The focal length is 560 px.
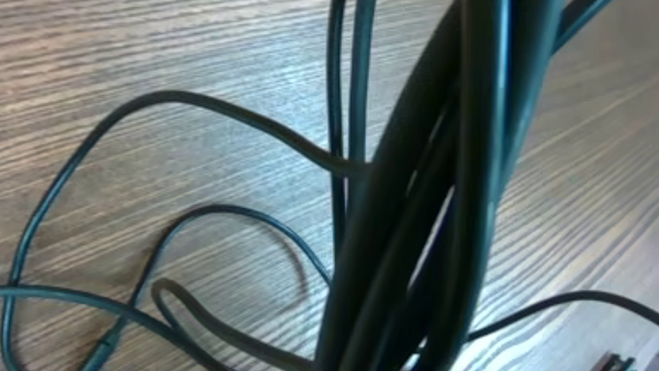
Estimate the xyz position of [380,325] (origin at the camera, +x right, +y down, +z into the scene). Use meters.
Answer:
(0.006, 0.016, 0.063)

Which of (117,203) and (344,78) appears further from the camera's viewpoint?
(344,78)

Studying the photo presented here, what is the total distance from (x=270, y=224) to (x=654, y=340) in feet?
1.65

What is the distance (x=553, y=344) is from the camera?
43.5cm

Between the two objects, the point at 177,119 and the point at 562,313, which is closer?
the point at 177,119

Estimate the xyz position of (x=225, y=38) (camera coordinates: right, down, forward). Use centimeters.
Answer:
(-4.5, -6.3, 24.8)

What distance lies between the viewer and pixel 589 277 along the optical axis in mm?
473

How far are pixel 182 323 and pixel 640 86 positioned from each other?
486 mm

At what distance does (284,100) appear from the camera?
267 millimetres

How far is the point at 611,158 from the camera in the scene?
19.43 inches

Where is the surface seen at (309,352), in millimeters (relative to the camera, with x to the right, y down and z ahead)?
(-10, 85, 276)

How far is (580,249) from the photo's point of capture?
1.510 ft

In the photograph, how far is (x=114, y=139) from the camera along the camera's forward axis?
0.22 metres

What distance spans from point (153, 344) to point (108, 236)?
49 mm

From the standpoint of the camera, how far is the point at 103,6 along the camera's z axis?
21.4 cm

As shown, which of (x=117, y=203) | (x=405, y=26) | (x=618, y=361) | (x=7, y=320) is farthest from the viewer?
(x=618, y=361)

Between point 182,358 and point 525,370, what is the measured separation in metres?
0.28

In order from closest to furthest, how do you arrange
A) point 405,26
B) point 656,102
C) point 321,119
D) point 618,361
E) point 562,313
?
point 321,119 < point 405,26 < point 562,313 < point 618,361 < point 656,102

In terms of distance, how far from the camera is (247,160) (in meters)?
0.25

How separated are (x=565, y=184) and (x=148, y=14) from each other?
342mm

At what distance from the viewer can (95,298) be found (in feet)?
0.68

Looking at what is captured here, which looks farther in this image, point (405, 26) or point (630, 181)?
point (630, 181)

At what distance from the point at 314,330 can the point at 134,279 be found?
99 mm
